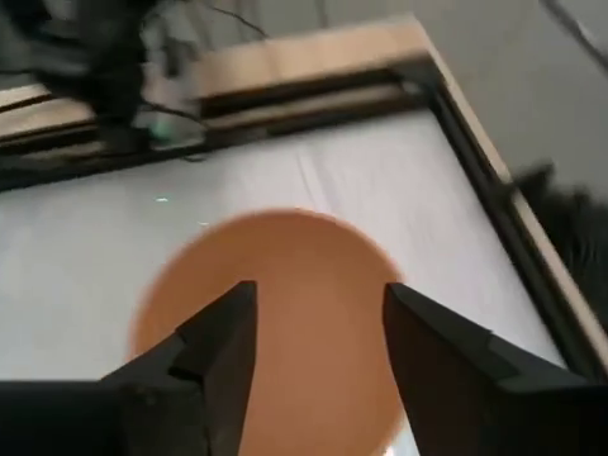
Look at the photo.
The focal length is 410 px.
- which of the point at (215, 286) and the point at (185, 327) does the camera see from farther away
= point at (215, 286)
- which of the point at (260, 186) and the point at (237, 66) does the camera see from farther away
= point at (237, 66)
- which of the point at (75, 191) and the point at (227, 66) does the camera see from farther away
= point at (227, 66)
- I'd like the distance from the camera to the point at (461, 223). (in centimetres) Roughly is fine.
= 44
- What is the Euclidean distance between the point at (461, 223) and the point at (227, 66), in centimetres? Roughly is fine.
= 36
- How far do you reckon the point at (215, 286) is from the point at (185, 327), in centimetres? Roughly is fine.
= 19
